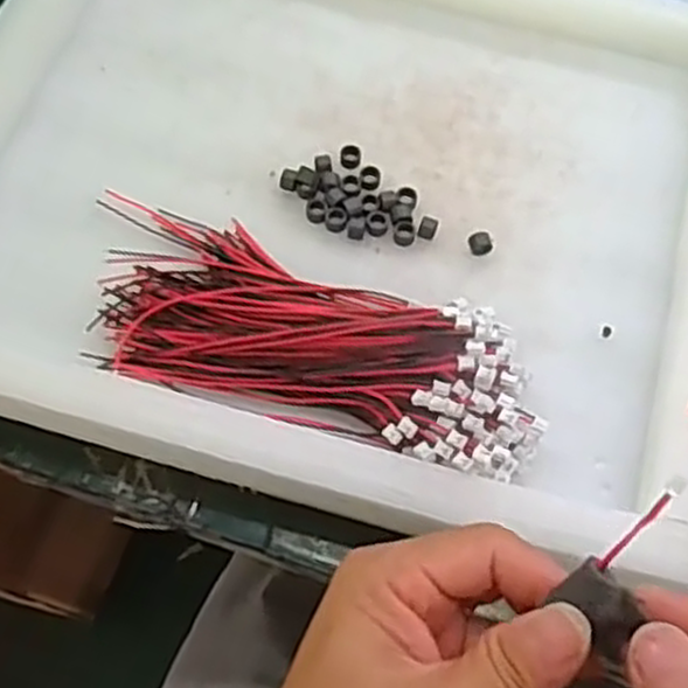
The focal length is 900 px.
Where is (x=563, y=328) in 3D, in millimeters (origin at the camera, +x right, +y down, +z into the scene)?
(96, -7, 386)

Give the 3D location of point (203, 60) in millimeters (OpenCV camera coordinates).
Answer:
(-70, -143, 443)

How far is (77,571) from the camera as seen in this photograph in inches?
37.97

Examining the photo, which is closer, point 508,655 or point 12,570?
point 508,655

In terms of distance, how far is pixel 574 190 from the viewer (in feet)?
1.364

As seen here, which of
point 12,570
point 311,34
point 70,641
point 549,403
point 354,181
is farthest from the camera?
point 70,641

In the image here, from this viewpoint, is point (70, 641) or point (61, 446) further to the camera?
point (70, 641)

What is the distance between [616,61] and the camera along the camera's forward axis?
0.443 m

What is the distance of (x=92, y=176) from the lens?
0.416 metres

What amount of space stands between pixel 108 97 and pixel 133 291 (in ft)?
0.366

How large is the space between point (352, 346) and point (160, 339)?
0.079 m

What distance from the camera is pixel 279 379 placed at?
1.202 ft

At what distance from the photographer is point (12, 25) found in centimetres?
42.3

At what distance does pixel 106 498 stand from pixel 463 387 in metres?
0.155

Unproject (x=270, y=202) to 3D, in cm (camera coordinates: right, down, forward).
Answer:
(-3.4, -6.6, 41.4)

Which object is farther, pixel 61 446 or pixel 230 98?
pixel 230 98

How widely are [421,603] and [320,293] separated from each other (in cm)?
15.6

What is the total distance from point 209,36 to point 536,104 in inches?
6.62

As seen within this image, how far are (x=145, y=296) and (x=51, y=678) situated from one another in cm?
75.3

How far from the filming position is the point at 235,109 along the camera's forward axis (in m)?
0.436

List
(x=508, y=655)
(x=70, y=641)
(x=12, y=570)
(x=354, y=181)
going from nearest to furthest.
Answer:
1. (x=508, y=655)
2. (x=354, y=181)
3. (x=12, y=570)
4. (x=70, y=641)

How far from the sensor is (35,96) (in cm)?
42.4

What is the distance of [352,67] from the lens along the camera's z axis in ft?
1.464
